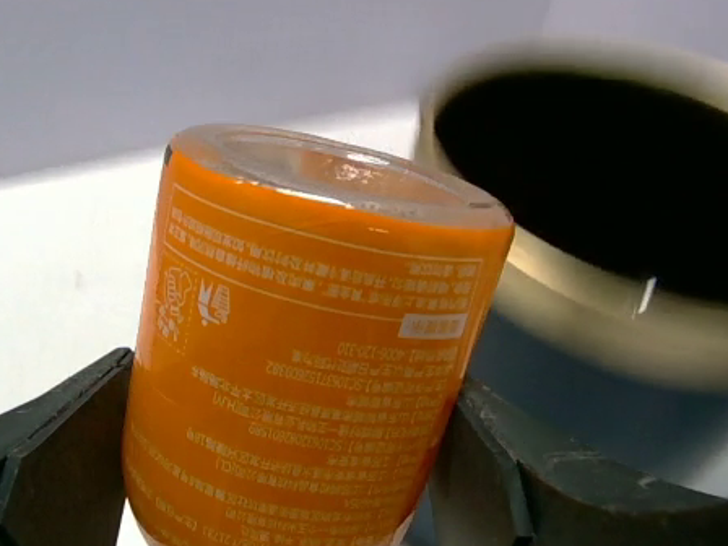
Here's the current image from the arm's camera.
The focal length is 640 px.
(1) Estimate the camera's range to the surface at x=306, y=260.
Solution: 0.094 m.
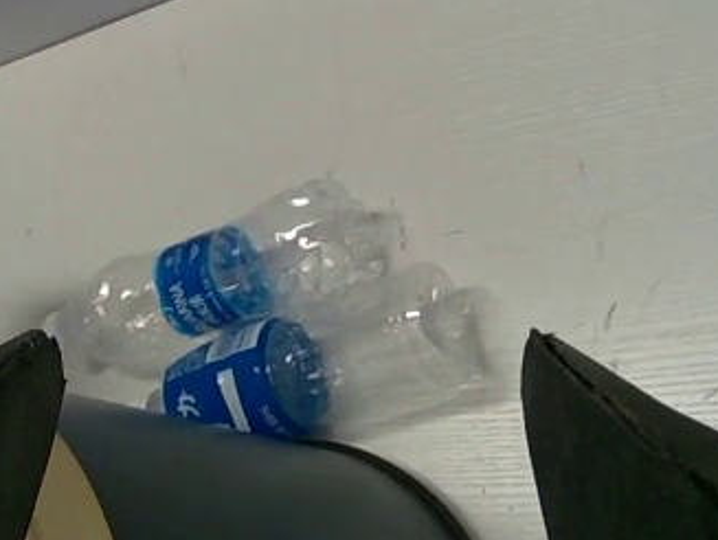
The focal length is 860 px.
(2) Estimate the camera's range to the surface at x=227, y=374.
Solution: 0.448 m.
